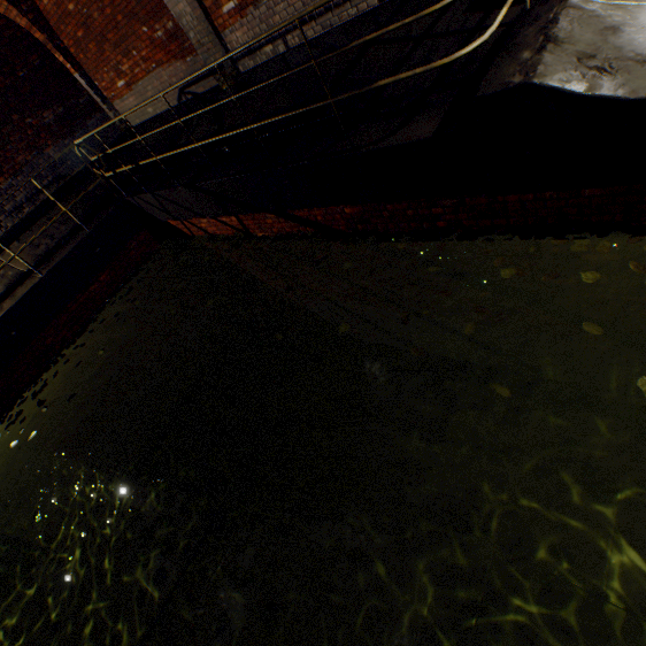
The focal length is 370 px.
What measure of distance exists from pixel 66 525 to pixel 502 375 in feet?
37.0

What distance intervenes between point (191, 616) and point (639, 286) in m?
8.78

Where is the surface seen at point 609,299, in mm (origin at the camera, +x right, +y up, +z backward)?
(3068, 272, -4092)

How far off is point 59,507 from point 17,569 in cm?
151

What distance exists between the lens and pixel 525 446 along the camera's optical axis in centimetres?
592

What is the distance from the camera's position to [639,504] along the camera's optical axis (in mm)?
5056

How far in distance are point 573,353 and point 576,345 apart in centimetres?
21

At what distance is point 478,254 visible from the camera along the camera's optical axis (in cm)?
389

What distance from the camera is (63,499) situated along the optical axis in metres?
10.3

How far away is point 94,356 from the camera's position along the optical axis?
7.78m

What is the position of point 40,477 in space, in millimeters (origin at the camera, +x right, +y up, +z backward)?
(-8946, -4844, -11466)

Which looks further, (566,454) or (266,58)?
(266,58)

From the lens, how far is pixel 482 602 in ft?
17.7

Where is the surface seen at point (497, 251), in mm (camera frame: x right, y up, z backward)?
(1972, 836, -4252)

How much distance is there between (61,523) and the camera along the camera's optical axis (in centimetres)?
983

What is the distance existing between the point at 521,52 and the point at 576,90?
721mm

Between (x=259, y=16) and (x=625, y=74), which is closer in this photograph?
(x=625, y=74)

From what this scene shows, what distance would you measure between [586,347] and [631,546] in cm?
256

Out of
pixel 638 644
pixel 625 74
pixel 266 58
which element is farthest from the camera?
pixel 266 58

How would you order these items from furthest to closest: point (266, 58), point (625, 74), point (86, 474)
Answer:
point (86, 474) > point (266, 58) > point (625, 74)

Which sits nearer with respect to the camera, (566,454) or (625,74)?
(625,74)

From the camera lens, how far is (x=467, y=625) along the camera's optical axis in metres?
5.33

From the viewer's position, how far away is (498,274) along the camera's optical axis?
179 inches
